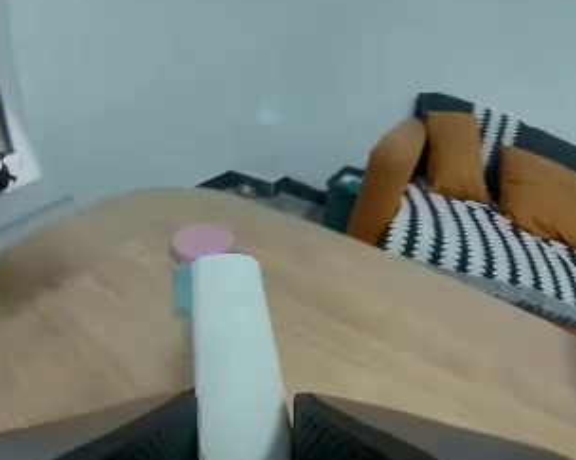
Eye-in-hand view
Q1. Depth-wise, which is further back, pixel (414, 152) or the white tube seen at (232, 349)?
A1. Pixel (414, 152)

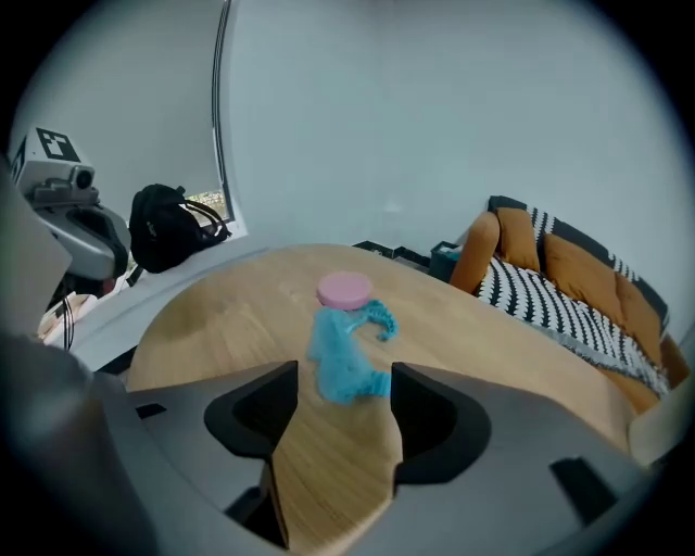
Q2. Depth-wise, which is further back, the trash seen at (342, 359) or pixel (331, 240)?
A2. Pixel (331, 240)

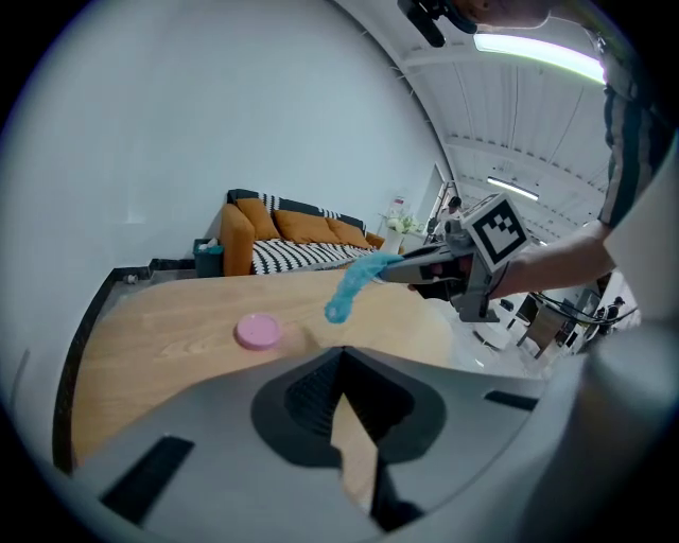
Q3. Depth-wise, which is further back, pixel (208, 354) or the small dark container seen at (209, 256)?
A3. The small dark container seen at (209, 256)

